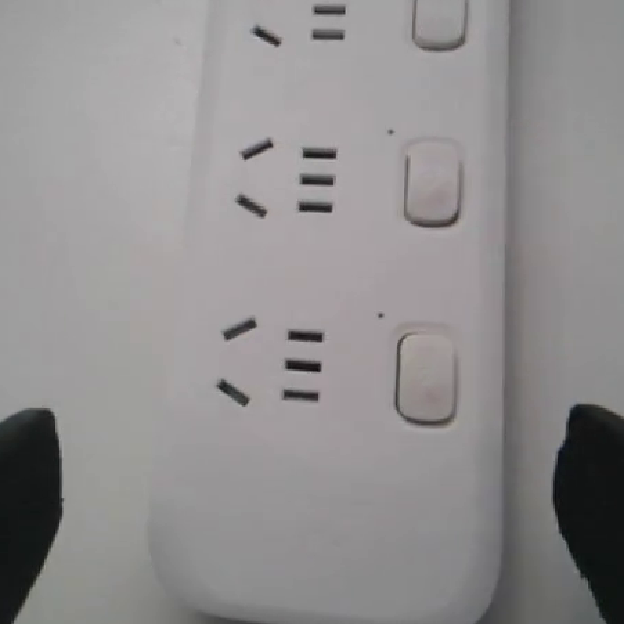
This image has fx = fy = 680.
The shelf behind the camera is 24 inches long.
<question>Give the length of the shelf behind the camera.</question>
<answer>24 inches</answer>
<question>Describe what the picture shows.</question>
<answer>A white power strip with rows of socket slots and rocker switches lies on a pale surface, with dark gripper fingers at the left and right edges.</answer>
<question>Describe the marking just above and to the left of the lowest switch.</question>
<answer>There is a small dark dot there.</answer>
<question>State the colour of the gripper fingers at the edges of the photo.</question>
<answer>The gripper fingers are black.</answer>
